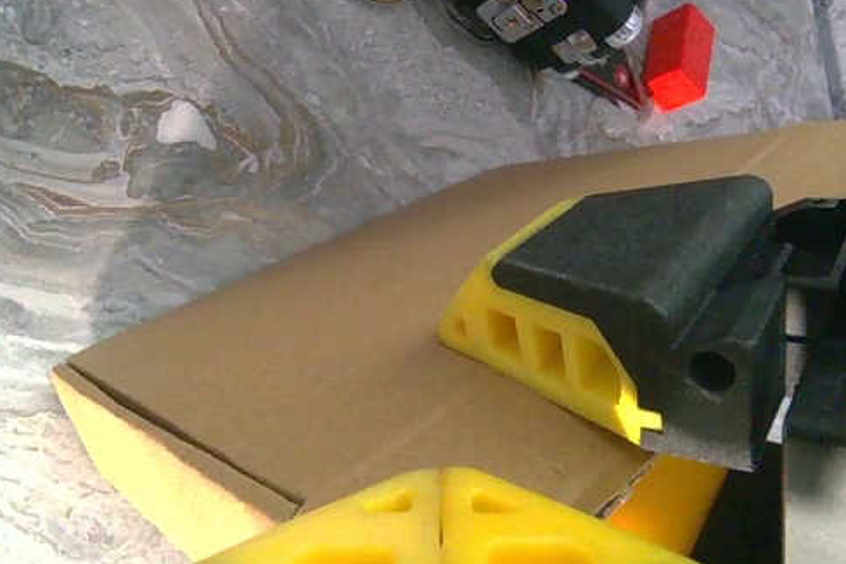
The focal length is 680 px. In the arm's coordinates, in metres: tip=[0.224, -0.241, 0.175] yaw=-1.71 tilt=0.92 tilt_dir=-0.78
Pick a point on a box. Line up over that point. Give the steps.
Box: at (301, 386)
Where the gripper would land: (325, 491)
Offset right in the image ≈ 0.009 m (measured parallel to the ground, though from here the point appears left of the landing spot)
Offset up in the image ≈ 0.019 m
Image right, in the arm's axes = (cos(yaw), sin(yaw)) = (cos(-1.71), sin(-1.71)) = (-0.139, -0.990)
Image up, in the arm's axes = (-sin(yaw), cos(yaw)) = (0.990, -0.139)
Move = offset right · image right + offset up · image up = 0.009 · (-0.139, -0.990) + 0.019 · (0.990, -0.139) = (0.018, -0.012) m
Target = tip + move = (0.224, -0.241) + (0.018, -0.012) = (0.242, -0.253) m
Length of the move = √(0.018² + (-0.012)²) = 0.022 m
Lined up to begin with (within 0.02 m)? 0.022 ≥ 0.02, so no
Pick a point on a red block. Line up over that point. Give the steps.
Red block: at (682, 37)
Where the gripper would land: (325, 491)
Offset right in the image ≈ 0.294 m
Offset up in the image ≈ 0.246 m
Image right, in the arm's axes = (cos(yaw), sin(yaw)) = (cos(-1.71), sin(-1.71)) = (-0.139, -0.990)
Image up, in the arm's axes = (-sin(yaw), cos(yaw)) = (0.990, -0.139)
Move = offset right · image right + offset up · image up = 0.294 · (-0.139, -0.990) + 0.246 · (0.990, -0.139) = (0.203, -0.325) m
Target = tip + move = (0.224, -0.241) + (0.203, -0.325) = (0.427, -0.566) m
Length of the move = √(0.203² + (-0.325)²) = 0.383 m
Lined up to begin with (within 0.02 m)? 0.383 ≥ 0.02, so no
